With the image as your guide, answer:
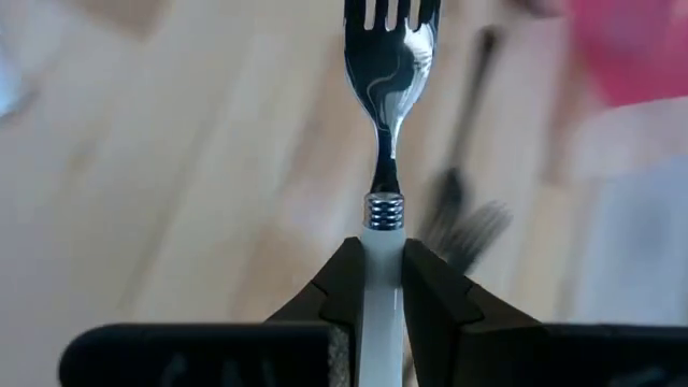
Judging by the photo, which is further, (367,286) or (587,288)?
(587,288)

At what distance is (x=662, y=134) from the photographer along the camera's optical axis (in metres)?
0.314

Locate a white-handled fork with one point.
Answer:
[389, 65]

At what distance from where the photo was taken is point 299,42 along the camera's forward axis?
0.664ft

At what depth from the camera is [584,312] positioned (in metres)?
0.261

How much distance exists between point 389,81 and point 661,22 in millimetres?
267

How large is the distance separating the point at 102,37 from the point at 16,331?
0.459 ft

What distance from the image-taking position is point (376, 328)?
0.328ft

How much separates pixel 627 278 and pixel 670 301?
0.056 metres

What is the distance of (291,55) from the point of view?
200 mm

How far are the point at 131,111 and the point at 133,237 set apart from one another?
6.2 centimetres

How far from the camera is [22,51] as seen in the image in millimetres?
157

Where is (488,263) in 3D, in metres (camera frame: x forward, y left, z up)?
(0.236, -0.095, -0.047)

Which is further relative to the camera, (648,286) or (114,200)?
(648,286)

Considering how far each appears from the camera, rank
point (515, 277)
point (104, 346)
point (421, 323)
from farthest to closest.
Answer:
1. point (515, 277)
2. point (421, 323)
3. point (104, 346)

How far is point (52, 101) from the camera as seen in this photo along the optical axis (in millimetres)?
159

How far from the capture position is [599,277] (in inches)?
10.54

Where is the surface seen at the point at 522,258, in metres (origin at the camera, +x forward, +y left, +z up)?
(0.247, -0.125, -0.045)
